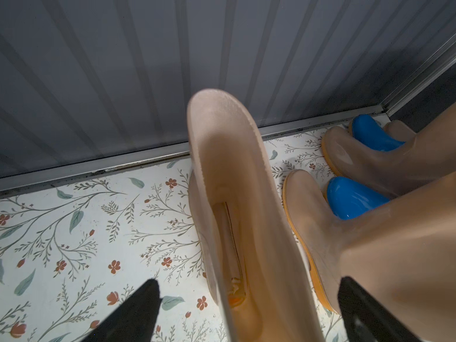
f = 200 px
The TCP must translate sideways to align with the bright blue rubber rain boot located at [352, 199], by 20cm right.
With respect to the fingers, the corner boot located at [434, 252] is located on the right.
The fingertips would come level with the corner boot located at [434, 252] after a forward move of 7cm.
